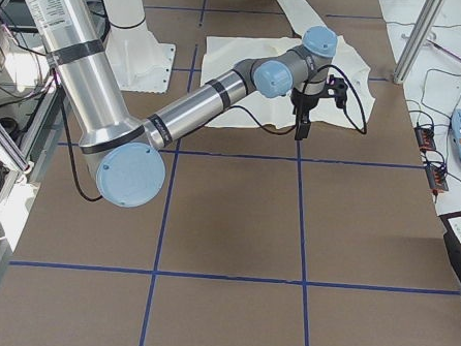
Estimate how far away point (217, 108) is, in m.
0.878
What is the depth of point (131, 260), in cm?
103.9
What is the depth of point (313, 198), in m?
1.152
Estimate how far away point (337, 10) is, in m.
1.719
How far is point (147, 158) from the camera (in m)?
0.649
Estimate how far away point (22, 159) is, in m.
2.121
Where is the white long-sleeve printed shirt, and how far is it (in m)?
(220, 57), 1.512 m
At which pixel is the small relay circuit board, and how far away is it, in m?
(425, 136), 1.373 m
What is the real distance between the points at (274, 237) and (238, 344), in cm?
30.0
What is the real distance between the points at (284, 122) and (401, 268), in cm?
58.3
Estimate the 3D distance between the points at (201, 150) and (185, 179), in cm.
12.2
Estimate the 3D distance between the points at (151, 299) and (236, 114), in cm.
67.8
